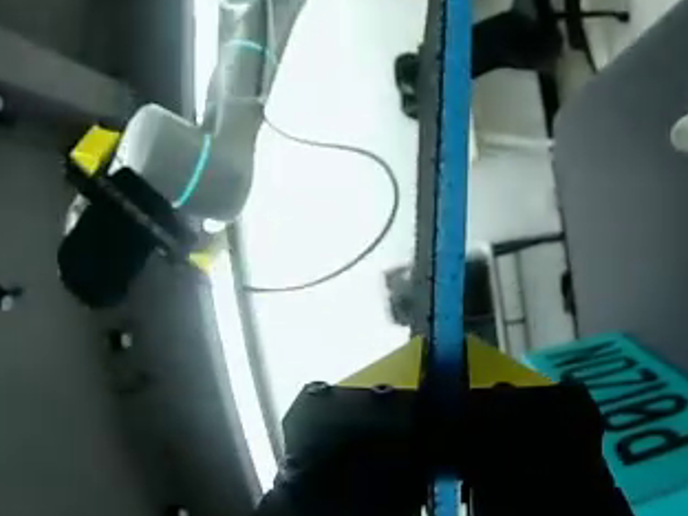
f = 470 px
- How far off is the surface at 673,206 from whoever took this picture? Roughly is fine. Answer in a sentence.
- In camera coordinates, the surface at 673,206 has a depth of 0.4 m.
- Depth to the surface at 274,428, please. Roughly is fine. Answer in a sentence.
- The camera sees the surface at 274,428 at a depth of 3.7 m.
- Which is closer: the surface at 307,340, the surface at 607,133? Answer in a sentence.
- Looking at the surface at 307,340 and the surface at 607,133, what sits nearer the lens is the surface at 607,133.
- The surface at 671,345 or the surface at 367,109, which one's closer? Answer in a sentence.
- Looking at the surface at 367,109 and the surface at 671,345, the camera sits closer to the surface at 671,345.
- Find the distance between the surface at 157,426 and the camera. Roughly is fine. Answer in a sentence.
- The image puts the surface at 157,426 at a depth of 3.3 m.
